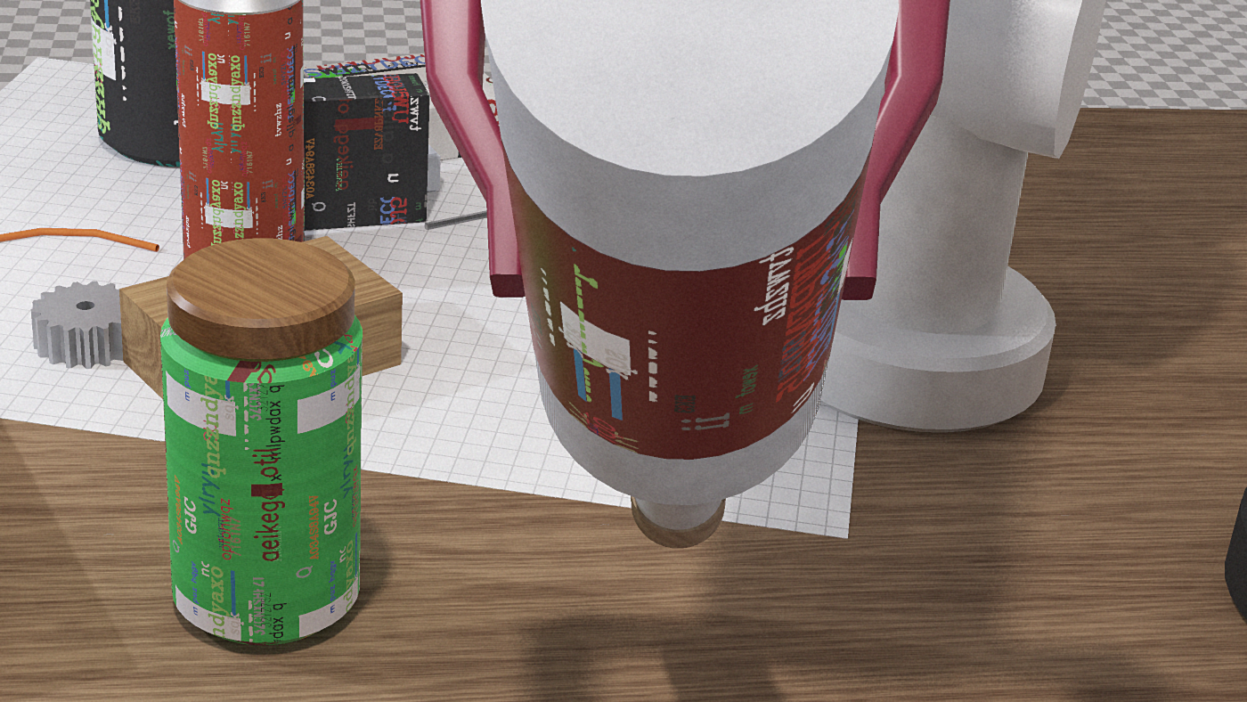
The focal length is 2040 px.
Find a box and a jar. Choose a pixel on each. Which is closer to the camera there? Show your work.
Box: pixel (365, 151), depth ≈ 93.8 cm
Jar: pixel (263, 439), depth ≈ 63.5 cm
Comparison: 63.5 < 93.8
Closer: jar
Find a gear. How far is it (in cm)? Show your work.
Pixel: (78, 325)
Opposite edges: (32, 327), (120, 323)
Size in the image = √((120 - 32)² + (327 - 323)²) = 88 px
True size ≈ 3.5 cm
Depth = focal length · true size / size in the image = 2040 · 3.5 / 88 = 81.1 cm
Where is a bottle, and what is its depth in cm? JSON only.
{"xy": [685, 227], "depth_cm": 37.6}
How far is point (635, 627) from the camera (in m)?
0.705
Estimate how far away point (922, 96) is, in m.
0.523
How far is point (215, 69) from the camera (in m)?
0.840
